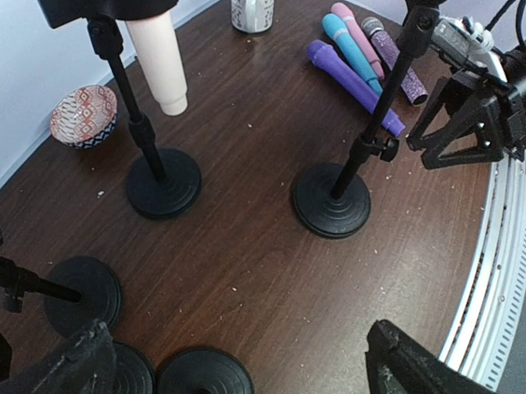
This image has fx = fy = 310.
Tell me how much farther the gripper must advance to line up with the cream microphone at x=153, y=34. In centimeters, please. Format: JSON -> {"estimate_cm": 15.6}
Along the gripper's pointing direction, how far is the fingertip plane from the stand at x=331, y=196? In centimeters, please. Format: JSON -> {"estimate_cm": 30.3}
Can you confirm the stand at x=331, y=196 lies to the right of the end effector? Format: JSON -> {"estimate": true}
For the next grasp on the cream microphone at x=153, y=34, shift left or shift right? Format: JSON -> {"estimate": "left"}
